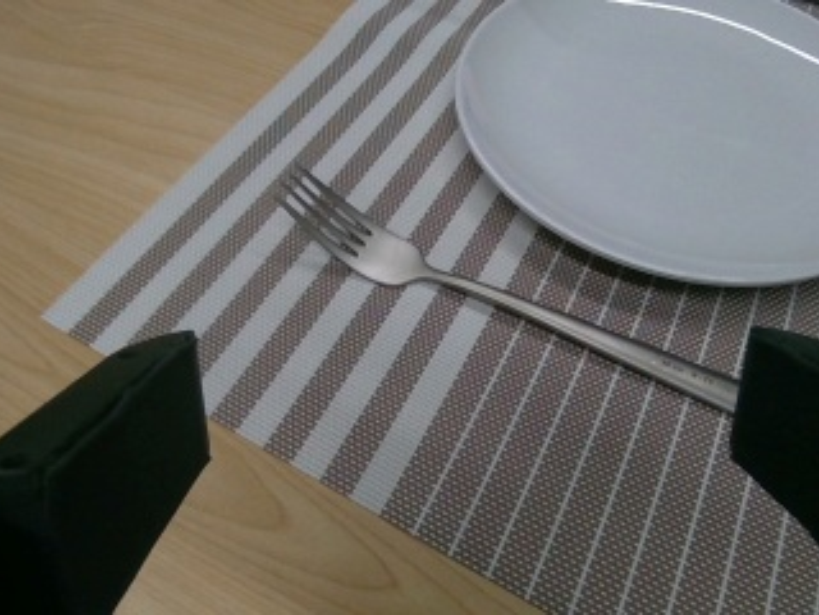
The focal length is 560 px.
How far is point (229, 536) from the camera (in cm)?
17.4
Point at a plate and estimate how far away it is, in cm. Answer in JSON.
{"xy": [689, 126], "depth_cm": 26.3}
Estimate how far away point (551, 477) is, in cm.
18.3
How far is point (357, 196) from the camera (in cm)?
24.3
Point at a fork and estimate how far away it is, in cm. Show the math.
Position in the image: (364, 247)
Edge pixels: (278, 195), (694, 399)
Apparent size = √((694 − 278)² + (399 − 195)²) = 463 px
Actual size ≈ 18.4 cm
Depth = focal length × actual size ÷ apparent size = 560 × 18.4 ÷ 463 = 22.3 cm
